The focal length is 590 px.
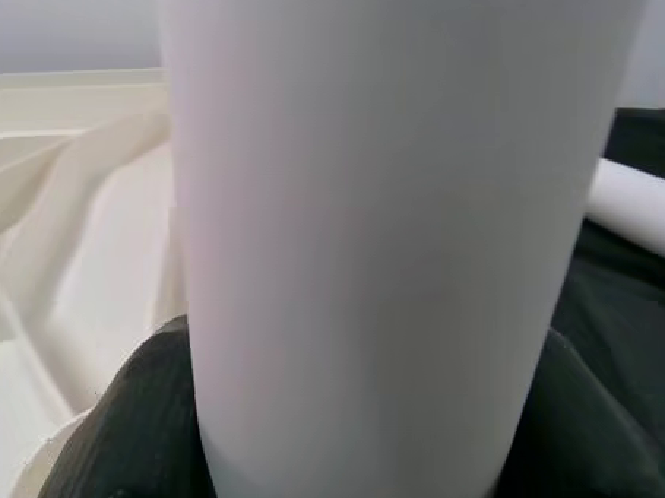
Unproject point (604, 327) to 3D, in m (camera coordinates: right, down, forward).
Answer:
(0.116, 0.034, 0.261)

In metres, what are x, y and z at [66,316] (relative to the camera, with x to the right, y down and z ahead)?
(-0.117, 0.030, 0.249)

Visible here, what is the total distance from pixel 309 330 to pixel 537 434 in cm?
2.7

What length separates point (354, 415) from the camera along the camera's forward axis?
53 millimetres

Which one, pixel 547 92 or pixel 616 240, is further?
pixel 616 240

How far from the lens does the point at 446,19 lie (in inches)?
1.82

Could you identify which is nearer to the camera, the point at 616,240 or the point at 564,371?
the point at 564,371

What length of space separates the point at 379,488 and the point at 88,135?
0.316m

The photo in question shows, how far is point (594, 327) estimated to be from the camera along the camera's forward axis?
10.27 inches

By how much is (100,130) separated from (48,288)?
11.4cm

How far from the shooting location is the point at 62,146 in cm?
30.6

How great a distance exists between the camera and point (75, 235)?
0.292 meters

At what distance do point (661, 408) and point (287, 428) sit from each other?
0.214 metres

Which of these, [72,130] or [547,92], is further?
[72,130]

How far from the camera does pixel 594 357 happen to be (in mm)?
247

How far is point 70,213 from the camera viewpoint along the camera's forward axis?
298 mm

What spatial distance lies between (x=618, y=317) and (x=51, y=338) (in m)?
0.245

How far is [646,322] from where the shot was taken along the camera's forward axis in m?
0.264

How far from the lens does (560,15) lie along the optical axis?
45 millimetres

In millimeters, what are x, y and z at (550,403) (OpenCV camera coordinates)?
(22, 16, 62)

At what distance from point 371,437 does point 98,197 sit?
12.14 inches
